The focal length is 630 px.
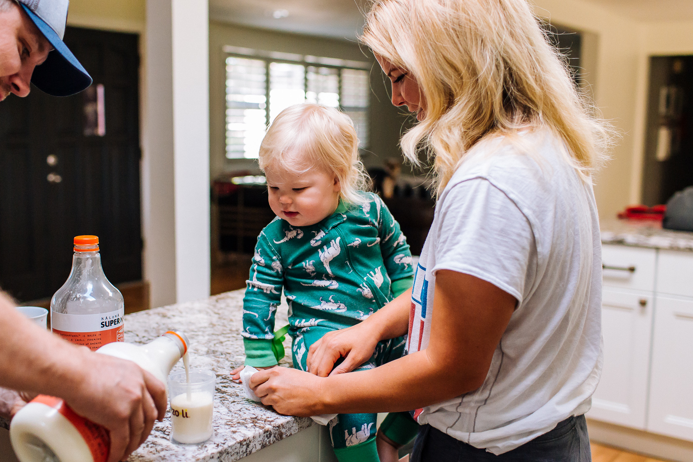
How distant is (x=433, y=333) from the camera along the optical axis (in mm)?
776

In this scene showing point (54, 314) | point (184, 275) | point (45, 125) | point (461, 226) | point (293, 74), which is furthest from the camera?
point (293, 74)

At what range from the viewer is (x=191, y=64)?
2.54m

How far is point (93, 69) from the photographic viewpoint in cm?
535

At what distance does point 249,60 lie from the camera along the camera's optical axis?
7752 millimetres

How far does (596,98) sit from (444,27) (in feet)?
17.3

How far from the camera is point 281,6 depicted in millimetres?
6557

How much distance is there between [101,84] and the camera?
541 cm

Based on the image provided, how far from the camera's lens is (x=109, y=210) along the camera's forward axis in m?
5.59

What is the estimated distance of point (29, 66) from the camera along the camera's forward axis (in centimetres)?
81

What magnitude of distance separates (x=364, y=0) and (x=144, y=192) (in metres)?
2.96

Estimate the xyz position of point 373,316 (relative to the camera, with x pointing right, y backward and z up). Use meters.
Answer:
(0.05, -1.08, -0.15)

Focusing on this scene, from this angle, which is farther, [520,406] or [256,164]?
[256,164]

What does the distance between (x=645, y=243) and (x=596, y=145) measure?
6.42 ft

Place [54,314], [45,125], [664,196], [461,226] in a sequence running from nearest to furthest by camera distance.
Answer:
[461,226] → [54,314] → [45,125] → [664,196]

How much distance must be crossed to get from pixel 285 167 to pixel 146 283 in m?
5.07

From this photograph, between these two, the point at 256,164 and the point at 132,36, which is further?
the point at 256,164

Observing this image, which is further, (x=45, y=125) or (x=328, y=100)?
(x=328, y=100)

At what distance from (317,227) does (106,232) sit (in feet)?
16.2

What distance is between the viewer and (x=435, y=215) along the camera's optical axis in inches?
31.2

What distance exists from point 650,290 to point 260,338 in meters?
2.13

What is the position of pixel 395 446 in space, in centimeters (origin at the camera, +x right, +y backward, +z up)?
(9, -117, -40)

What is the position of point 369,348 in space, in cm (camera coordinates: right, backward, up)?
(4, -103, -19)
